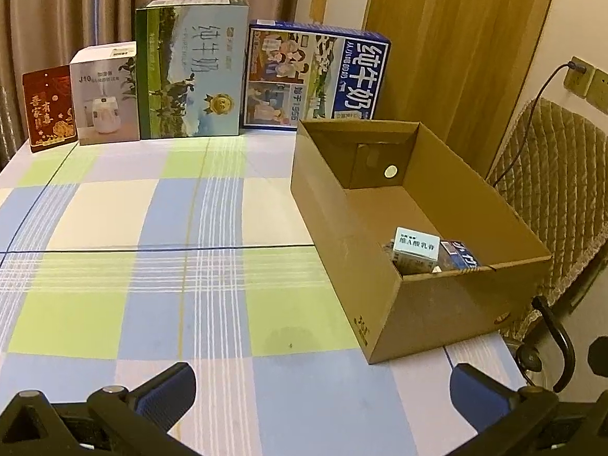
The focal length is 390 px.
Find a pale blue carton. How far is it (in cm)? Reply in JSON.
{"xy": [417, 244], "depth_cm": 32.5}
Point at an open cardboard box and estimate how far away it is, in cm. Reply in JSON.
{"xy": [438, 301], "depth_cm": 36.2}
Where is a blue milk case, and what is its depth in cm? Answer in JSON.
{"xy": [316, 77], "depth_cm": 70.8}
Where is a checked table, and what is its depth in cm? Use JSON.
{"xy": [126, 265], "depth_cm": 45.8}
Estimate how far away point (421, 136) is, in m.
0.601
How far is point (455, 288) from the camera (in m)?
0.354
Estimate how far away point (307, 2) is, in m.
1.091
